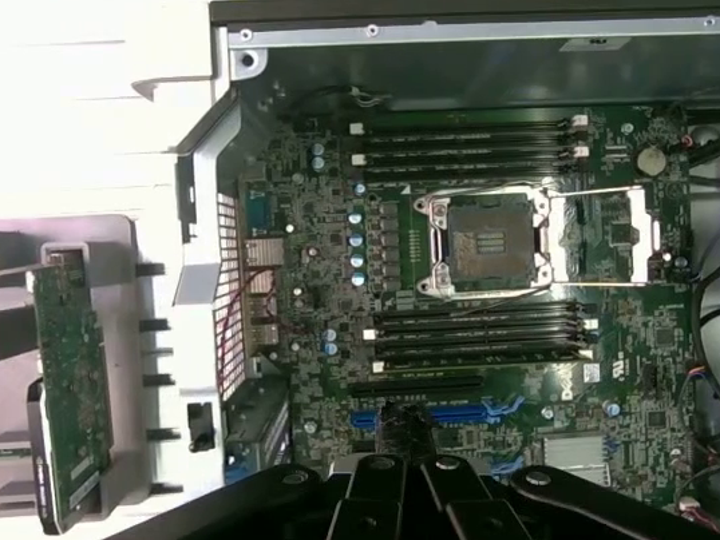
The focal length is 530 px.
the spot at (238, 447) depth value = 0.254 meters
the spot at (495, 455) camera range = 0.362 meters
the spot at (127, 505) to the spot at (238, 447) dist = 0.179 meters
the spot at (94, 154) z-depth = 0.376 meters
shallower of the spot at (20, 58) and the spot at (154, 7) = the spot at (154, 7)
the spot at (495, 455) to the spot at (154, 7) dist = 0.329 meters
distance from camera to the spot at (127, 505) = 0.374 meters
